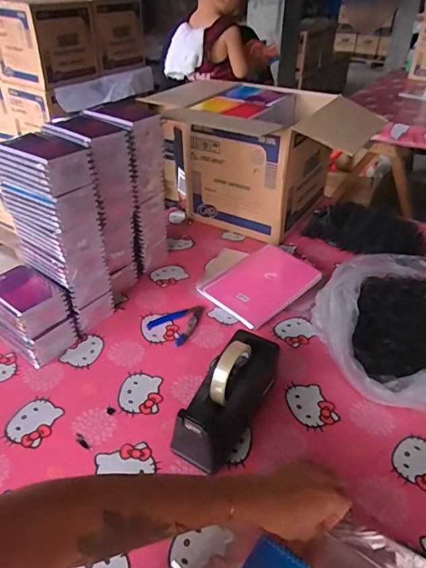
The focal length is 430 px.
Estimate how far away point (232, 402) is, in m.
0.606
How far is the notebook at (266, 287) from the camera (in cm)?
93.0
